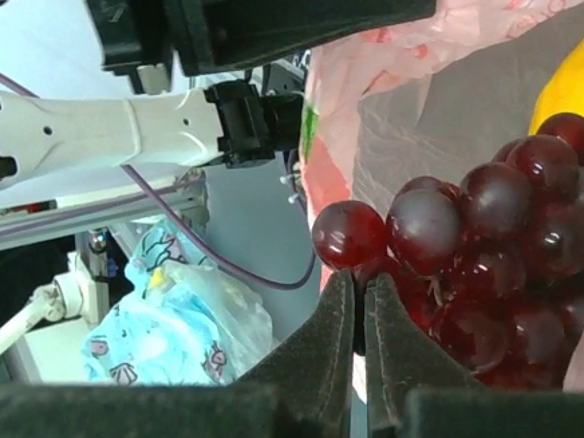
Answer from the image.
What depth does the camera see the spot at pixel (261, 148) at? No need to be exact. About 58 centimeters
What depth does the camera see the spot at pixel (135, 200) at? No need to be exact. About 93 centimeters
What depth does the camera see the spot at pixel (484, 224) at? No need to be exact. About 15 centimeters
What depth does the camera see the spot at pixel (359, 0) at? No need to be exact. About 18 centimeters
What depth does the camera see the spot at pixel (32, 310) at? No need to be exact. About 149 centimeters
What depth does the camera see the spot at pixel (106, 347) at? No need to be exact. About 100 centimeters
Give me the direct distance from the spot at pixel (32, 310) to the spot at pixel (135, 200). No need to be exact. About 71 centimeters
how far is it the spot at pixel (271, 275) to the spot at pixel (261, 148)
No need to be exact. About 29 centimeters
